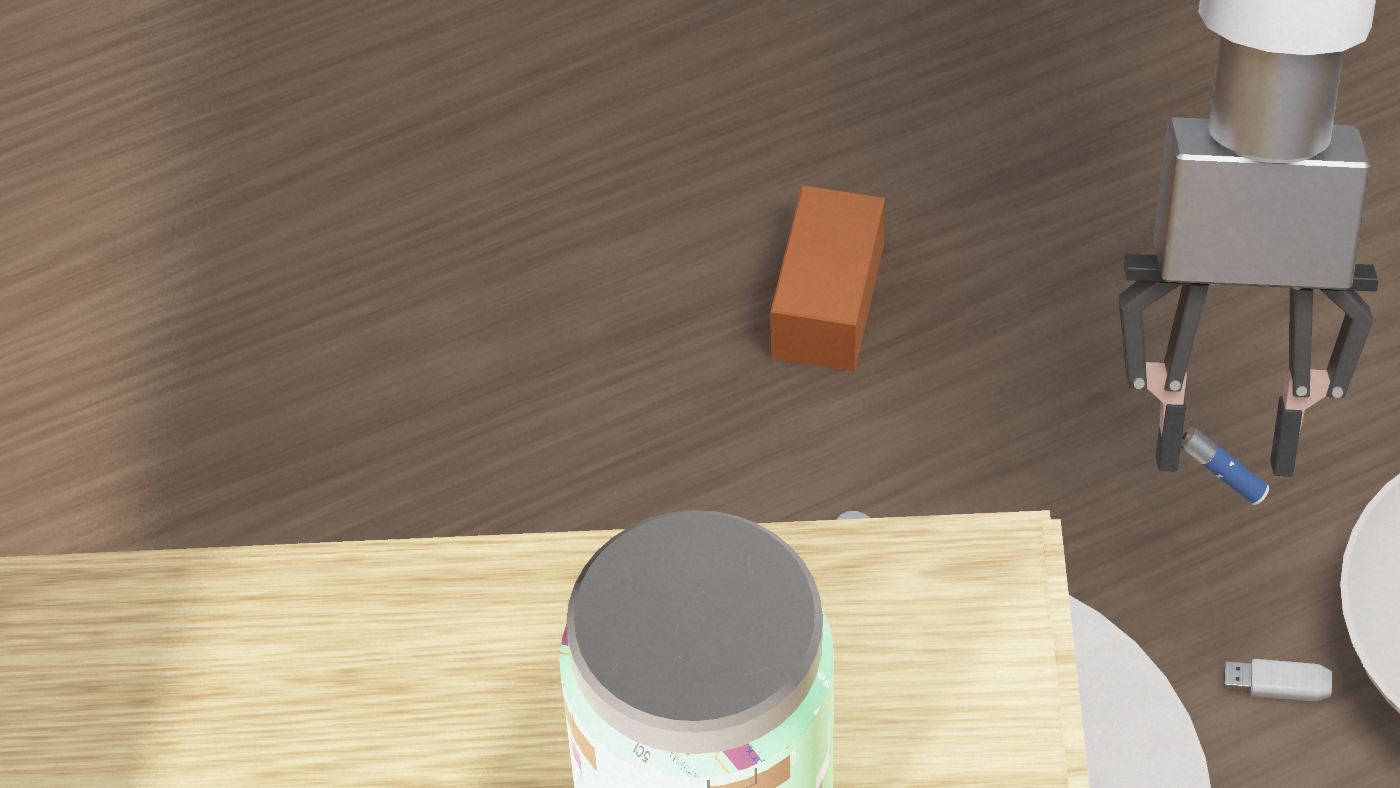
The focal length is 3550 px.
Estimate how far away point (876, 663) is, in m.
1.009
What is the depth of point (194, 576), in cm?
103.2
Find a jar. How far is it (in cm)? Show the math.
Position in the image: (698, 660)
Endpoints: (561, 649), (832, 649)
Size in pixels = 832 - 561 = 271 px
Actual size ≈ 6.9 cm
Depth = focal length * actual size / size in pixels = 3550 * 6.9 / 271 = 90.4 cm
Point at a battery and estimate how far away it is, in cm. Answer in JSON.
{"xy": [1224, 466], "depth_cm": 149.9}
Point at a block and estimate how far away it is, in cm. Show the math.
Position in the image: (827, 278)
Endpoints: (807, 363), (846, 192)
Size in pixels = sqrt((846 - 807)^2 + (363 - 192)^2) = 175 px
Actual size ≈ 8.5 cm
Depth = focal length * actual size / size in pixels = 3550 * 8.5 / 175 = 172.4 cm
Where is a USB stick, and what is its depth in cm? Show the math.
Position in the image: (1279, 679)
Endpoints: (1224, 675), (1331, 684)
Size in pixels = sqrt((1331 - 1224)^2 + (684 - 675)^2) = 107 px
Actual size ≈ 4.7 cm
Depth = focal length * actual size / size in pixels = 3550 * 4.7 / 107 = 155.9 cm
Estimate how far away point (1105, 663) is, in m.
1.594
